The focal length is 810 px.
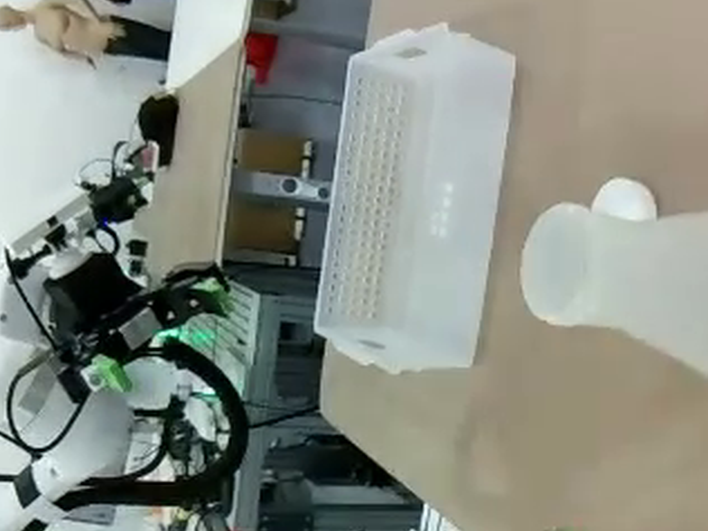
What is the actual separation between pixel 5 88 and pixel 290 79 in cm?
156.6

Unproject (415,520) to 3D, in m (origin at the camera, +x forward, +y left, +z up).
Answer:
(2.217, -0.181, -0.716)

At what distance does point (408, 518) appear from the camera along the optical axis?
221.8cm

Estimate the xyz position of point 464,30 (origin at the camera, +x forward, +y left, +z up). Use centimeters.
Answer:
(75.3, -10.8, 22.5)

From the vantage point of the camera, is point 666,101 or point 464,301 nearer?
point 666,101

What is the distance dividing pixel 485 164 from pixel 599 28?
0.151m

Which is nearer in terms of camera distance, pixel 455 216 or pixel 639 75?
pixel 639 75

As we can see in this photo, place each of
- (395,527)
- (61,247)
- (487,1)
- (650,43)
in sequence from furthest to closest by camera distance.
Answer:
(395,527), (487,1), (61,247), (650,43)

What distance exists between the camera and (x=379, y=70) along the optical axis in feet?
2.649

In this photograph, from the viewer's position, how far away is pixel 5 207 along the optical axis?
155.59 inches

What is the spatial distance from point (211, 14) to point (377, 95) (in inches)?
48.71

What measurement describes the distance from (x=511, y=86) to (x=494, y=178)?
7.9cm

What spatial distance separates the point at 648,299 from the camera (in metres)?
0.306

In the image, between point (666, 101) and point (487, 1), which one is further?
point (487, 1)

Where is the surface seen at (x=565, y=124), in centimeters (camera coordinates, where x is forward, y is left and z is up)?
(59.6, -16.0, 10.7)

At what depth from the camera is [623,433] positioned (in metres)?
0.496

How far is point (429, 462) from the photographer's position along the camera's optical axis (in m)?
0.724

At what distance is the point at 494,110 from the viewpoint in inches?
25.74

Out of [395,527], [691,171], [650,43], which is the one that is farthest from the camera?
[395,527]

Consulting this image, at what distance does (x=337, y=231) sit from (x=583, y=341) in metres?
0.342

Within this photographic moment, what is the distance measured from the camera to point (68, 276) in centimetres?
60.9

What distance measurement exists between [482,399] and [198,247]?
128.2 cm

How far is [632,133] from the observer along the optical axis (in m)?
0.524
